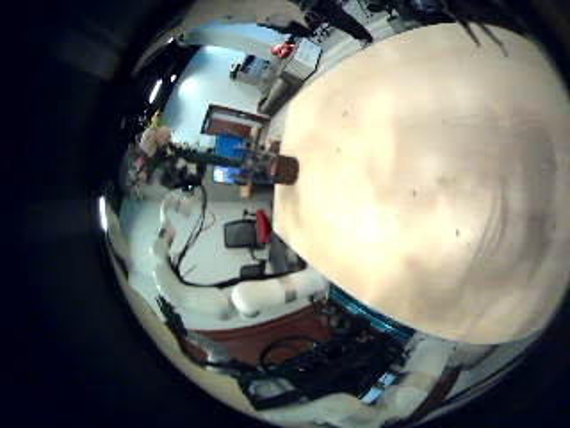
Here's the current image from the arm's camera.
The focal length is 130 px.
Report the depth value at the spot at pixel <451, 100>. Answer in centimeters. Looks like 16.7 centimeters.
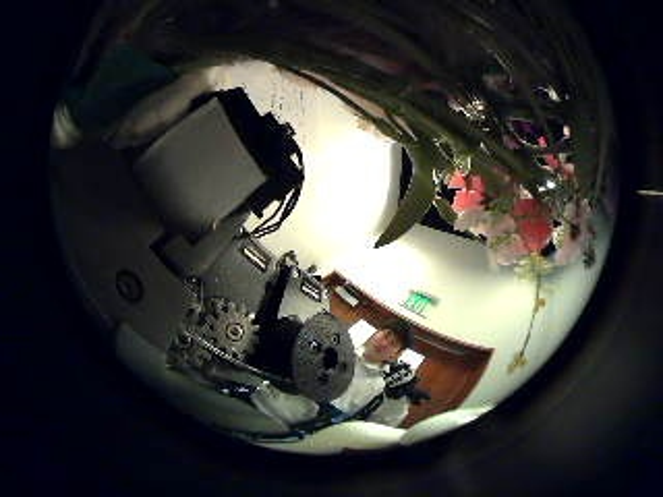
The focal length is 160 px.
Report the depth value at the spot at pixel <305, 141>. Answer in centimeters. Looks like 124.0 centimeters.
